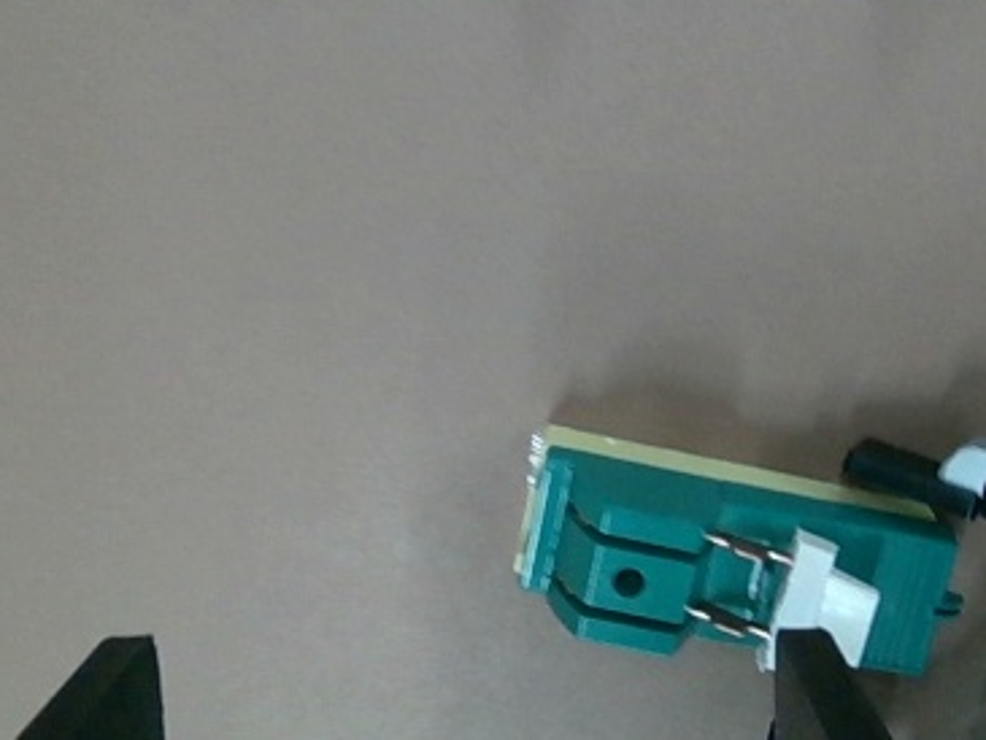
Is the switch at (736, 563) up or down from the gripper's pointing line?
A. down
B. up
A. down
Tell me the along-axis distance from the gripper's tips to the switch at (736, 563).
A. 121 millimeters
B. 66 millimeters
A. 121 millimeters
